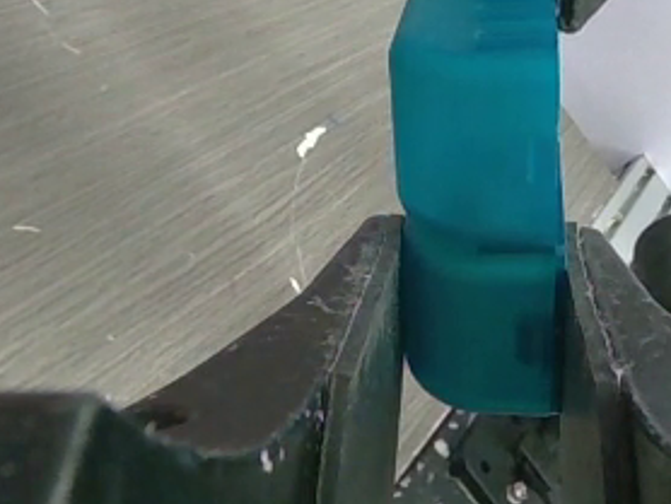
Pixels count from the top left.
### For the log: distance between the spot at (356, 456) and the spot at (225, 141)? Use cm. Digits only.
38.3

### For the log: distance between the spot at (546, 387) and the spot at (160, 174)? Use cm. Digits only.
32.3

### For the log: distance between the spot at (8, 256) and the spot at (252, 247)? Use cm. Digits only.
11.1

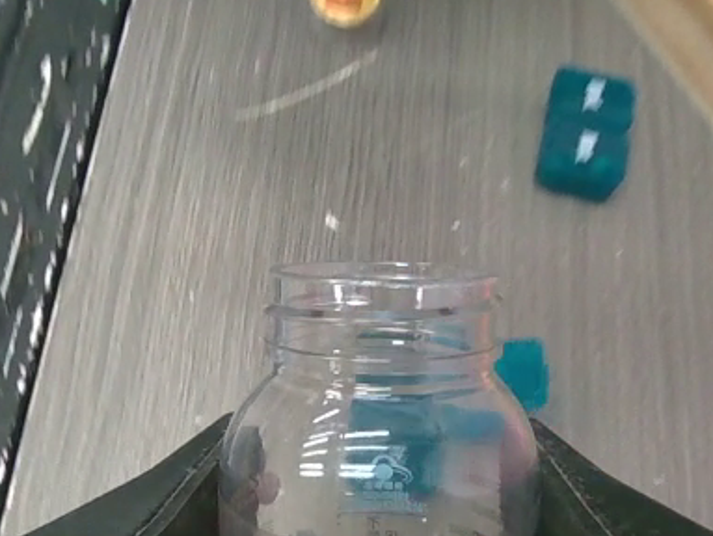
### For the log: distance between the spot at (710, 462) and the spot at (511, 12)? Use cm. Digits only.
24.8

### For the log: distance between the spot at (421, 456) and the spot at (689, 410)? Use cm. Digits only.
26.6

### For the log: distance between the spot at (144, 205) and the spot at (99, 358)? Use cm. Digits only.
7.4

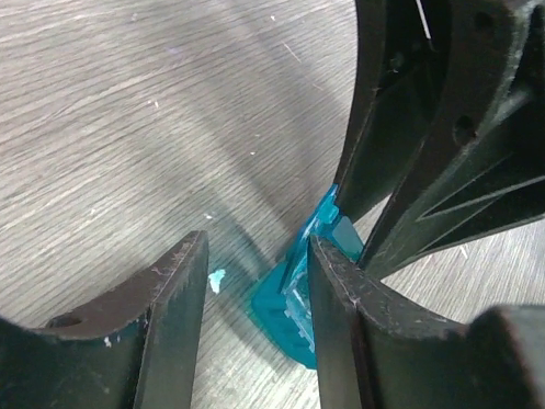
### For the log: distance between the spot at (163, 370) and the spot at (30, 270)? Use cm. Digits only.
7.9

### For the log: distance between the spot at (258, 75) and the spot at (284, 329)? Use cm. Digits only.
13.8

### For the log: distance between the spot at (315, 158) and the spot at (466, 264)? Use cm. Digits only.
12.9

